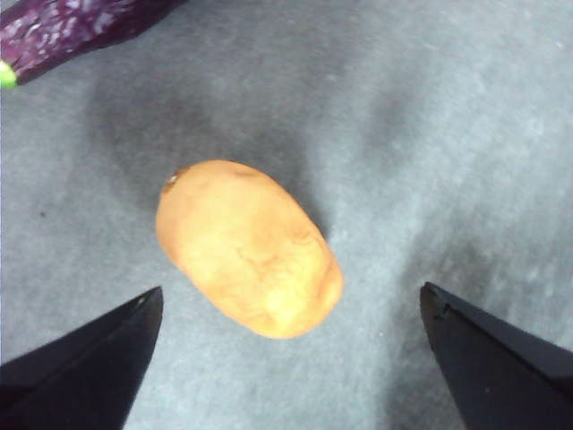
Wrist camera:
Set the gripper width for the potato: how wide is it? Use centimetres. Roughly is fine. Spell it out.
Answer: Five centimetres.
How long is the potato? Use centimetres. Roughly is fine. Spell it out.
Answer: Nine centimetres.
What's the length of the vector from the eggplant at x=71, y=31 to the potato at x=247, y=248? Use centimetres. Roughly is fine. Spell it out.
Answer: Ten centimetres.
